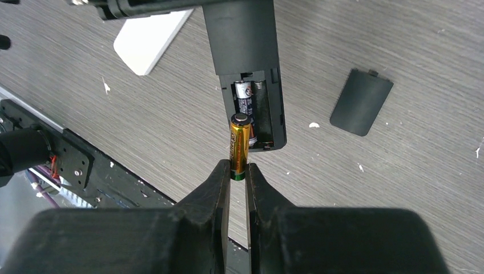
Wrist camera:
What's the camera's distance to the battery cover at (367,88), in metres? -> 0.227 m
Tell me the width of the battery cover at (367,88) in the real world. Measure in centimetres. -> 3.9 cm
